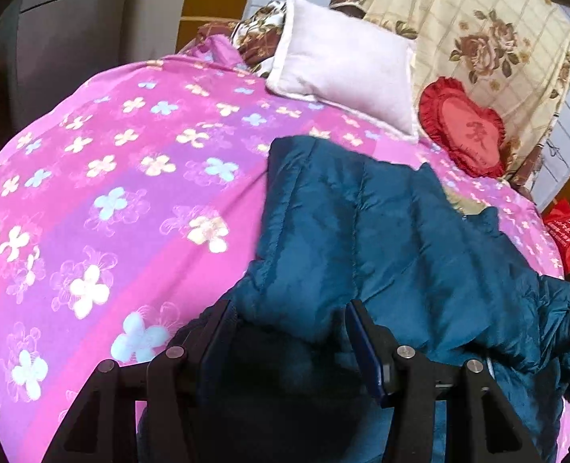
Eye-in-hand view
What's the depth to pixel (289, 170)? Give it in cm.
Approx. 20.0 centimeters

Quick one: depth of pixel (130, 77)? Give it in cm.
Approx. 33.5 centimeters

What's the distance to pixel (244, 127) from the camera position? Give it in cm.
Approx. 32.9 centimeters

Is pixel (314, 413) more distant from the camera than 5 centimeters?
Yes

